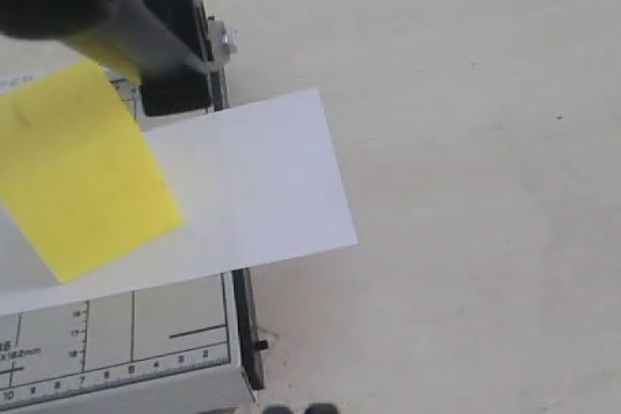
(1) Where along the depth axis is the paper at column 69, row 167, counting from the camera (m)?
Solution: ~0.259 m
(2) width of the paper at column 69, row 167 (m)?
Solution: ~0.059 m
